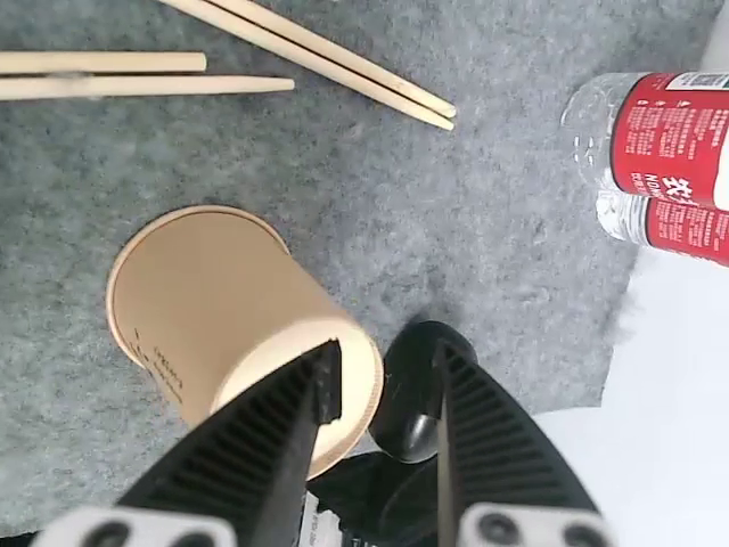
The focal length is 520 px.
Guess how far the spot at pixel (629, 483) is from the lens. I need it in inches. 16.5 in
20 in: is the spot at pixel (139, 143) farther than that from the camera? nope
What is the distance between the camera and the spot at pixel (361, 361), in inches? 6.7 in
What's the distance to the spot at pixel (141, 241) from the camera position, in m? 0.190 m
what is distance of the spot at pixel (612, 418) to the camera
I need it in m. 0.427 m
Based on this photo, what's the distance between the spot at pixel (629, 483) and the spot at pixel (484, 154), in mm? 316 mm
